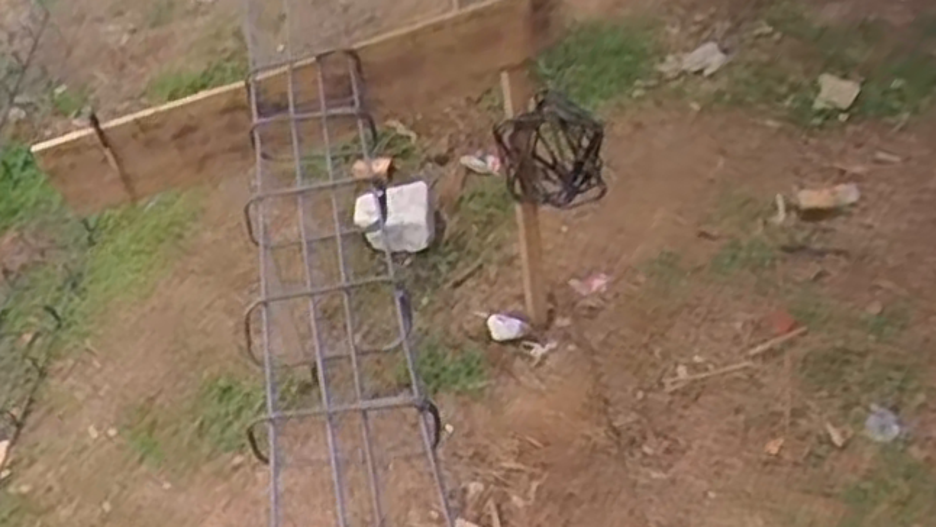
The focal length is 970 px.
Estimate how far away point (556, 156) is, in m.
1.925
